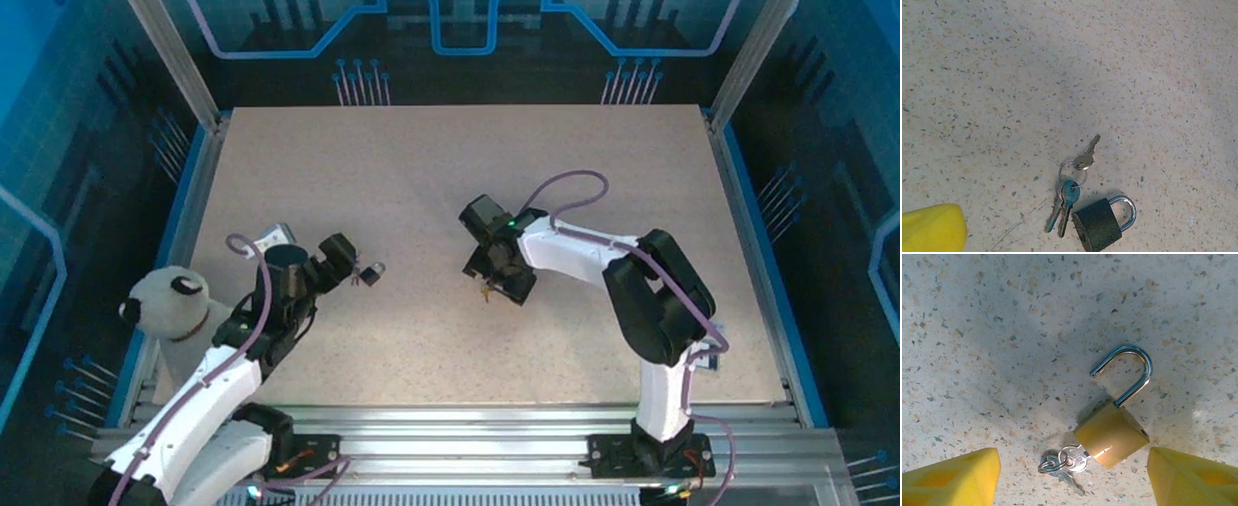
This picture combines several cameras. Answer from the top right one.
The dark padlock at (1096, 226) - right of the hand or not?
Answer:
No
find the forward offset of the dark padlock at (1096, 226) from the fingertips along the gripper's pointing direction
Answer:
0.093 meters
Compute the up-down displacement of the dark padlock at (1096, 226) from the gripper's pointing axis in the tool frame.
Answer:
Down: 0.104 meters
